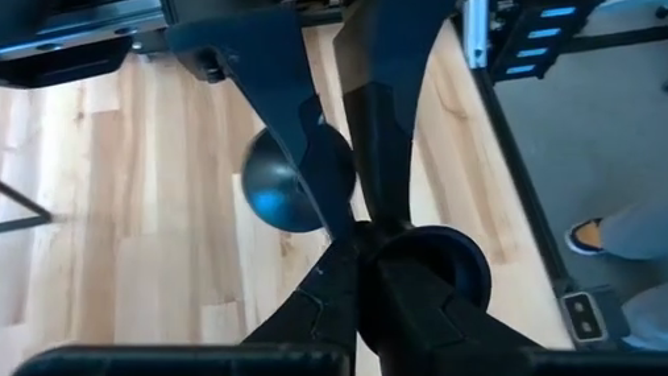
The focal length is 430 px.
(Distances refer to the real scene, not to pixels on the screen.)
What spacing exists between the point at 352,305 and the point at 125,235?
1.516ft

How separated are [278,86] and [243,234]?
0.383m

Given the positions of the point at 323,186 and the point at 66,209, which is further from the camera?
the point at 66,209

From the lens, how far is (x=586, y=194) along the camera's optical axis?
4.970ft

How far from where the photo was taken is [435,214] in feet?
1.601

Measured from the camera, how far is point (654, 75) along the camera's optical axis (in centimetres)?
175.4

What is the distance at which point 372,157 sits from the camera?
4.73 inches

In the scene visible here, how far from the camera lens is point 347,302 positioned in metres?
0.071

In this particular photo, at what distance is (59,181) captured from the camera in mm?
491

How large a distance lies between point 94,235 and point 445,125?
1.424ft

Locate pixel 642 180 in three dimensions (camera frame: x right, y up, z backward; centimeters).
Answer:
(110.6, 2.8, -154.8)

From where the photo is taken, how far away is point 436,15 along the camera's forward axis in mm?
108

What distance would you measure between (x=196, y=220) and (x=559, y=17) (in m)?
0.619

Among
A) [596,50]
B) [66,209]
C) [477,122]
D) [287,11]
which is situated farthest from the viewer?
[596,50]

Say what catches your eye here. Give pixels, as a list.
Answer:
- ring-shaped cup (432,267)

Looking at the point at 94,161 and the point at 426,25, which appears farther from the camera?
the point at 94,161

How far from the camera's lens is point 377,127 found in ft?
0.386

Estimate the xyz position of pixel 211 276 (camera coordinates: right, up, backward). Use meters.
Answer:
(-0.131, -0.094, -0.451)
